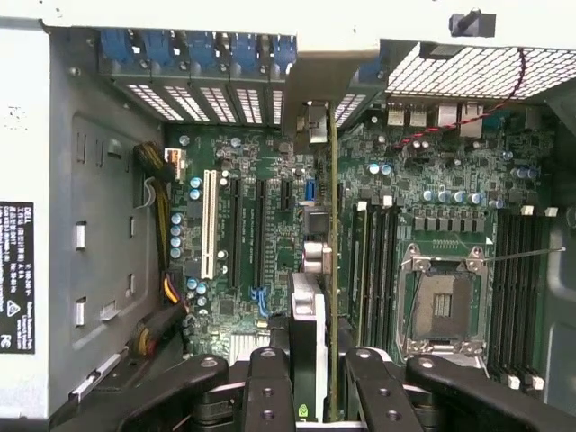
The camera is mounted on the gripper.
1. I want to know how far the blue slot clips @ (193, 45) is from the camera. Round it.
17 cm.
2. Estimate how far from the lens the gpu @ (307, 329) is. Round it.
12 cm.
3. Which one is more in the foreground, the motherboard @ (432, 180) or the spot at (146, 399)?
The spot at (146, 399).
4. How much extra distance from the camera does the spot at (391, 96) have compared with the spot at (36, 27)? Round it.
12 cm.
